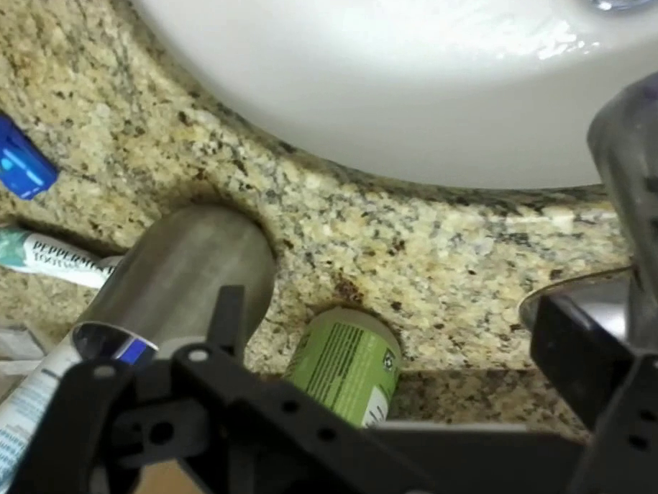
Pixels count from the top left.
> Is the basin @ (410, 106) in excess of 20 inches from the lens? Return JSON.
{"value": false}
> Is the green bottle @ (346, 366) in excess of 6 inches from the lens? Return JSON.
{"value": true}
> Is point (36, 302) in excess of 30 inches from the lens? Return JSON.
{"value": false}
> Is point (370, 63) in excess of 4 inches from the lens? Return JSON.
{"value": true}
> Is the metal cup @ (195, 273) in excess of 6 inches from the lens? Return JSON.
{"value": true}
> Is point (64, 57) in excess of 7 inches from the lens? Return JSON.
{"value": true}
